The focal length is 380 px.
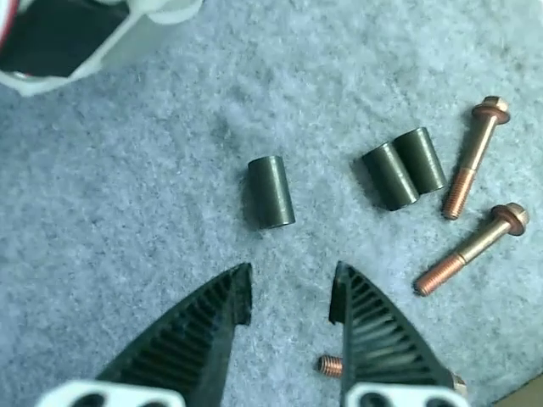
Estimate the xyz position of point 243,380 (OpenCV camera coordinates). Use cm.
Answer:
(-1.8, 8.4, 18.4)

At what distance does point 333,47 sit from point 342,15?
0.84 inches

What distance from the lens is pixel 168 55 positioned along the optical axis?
0.197 meters

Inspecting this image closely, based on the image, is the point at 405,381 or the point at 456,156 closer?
the point at 405,381

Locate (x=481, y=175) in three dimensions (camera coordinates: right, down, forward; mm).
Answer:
(118, -17, 226)

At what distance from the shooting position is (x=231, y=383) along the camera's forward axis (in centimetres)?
18.3

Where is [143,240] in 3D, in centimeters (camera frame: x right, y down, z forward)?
(-6.6, 1.7, 18.3)

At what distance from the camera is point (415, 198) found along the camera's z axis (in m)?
0.198

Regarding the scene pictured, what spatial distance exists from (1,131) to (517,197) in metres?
0.276

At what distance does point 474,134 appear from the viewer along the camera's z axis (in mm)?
221

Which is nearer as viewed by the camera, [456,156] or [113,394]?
[113,394]

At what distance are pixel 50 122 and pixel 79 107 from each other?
1.5 centimetres

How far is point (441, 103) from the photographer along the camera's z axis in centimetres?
22.7

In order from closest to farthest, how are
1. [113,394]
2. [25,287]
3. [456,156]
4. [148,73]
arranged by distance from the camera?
1. [113,394]
2. [25,287]
3. [148,73]
4. [456,156]

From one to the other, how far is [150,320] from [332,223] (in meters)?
0.101

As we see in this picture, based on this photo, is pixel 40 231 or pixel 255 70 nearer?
pixel 40 231

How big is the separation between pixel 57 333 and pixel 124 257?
0.140 feet

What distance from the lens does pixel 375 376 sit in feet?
0.264

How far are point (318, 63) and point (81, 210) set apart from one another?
144 millimetres

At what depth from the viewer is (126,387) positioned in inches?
2.93

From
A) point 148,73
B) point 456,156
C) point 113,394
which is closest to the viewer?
point 113,394

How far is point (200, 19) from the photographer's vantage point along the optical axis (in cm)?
20.3

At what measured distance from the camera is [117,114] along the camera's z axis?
0.615 feet
